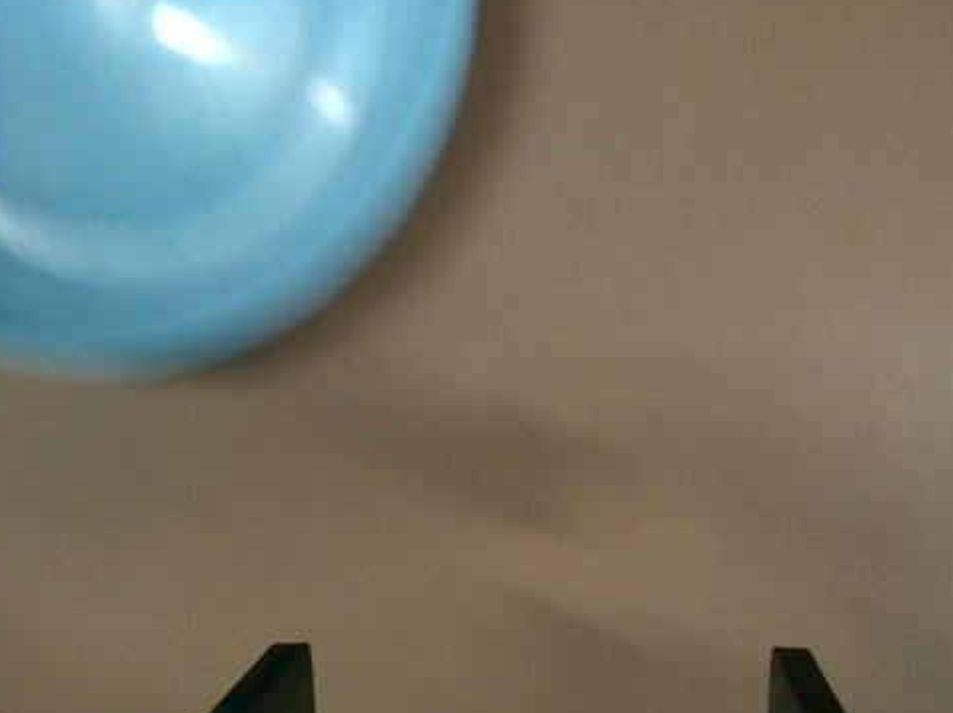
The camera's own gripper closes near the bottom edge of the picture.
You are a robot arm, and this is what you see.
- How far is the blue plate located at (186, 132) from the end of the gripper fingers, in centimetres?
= 17.1
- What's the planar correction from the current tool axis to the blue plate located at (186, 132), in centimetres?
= left 9.8 and up 12.9
